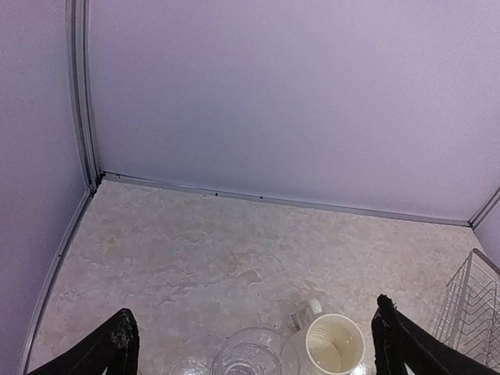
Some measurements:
**What move in the plane at right angles to the fingers makes the tool tip face the cream mug head-on (cm)? Return JSON. Positive means right and down.**
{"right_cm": 12.5, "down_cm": 30.5}

